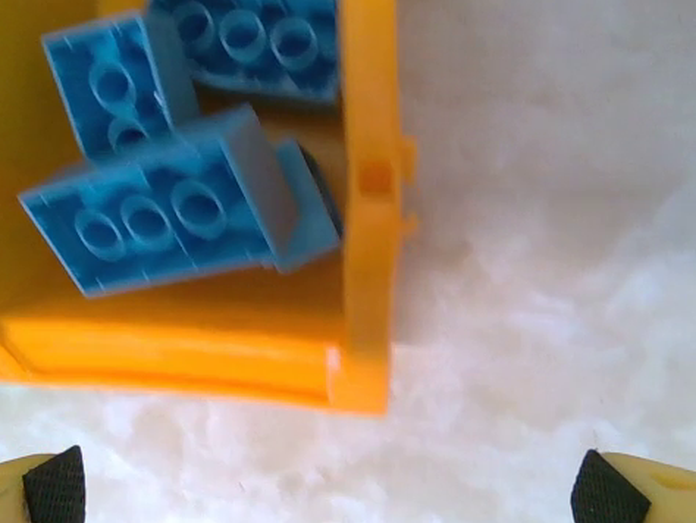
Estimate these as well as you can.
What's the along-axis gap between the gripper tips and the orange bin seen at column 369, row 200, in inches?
~1.4 in.
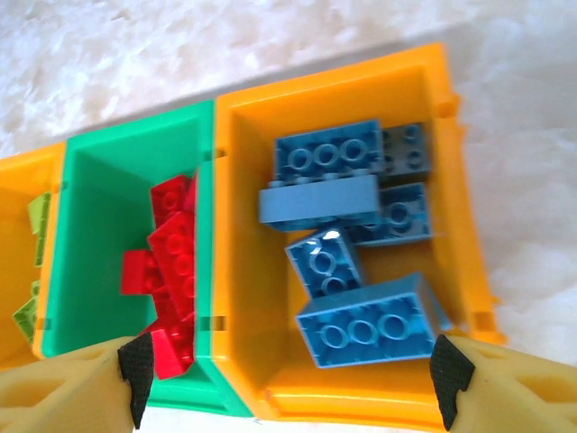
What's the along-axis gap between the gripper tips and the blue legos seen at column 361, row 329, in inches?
~2.5 in.
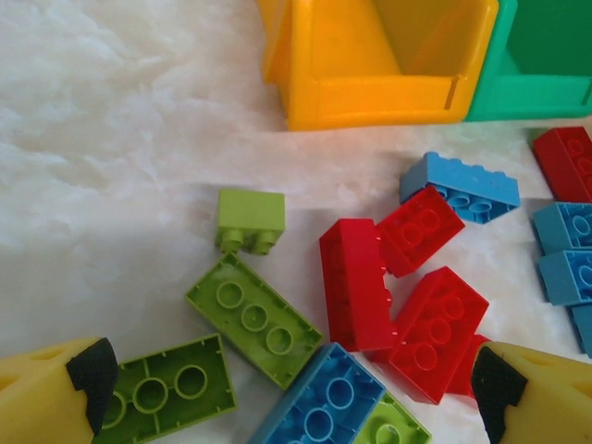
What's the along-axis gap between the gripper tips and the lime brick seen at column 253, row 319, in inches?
~2.7 in.
